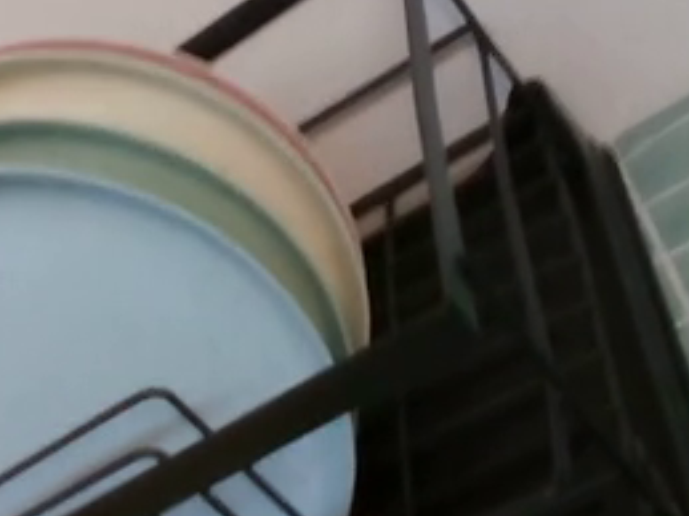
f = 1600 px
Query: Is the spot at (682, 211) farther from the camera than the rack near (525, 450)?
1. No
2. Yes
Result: 2
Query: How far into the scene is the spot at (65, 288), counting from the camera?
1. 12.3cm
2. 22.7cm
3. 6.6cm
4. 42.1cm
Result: 4
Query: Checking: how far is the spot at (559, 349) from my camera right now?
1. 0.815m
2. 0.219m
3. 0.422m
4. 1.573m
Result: 3
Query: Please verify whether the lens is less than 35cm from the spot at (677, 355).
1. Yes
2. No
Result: 2
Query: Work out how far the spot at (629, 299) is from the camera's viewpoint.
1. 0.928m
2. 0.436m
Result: 2
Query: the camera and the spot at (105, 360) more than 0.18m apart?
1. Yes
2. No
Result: 1
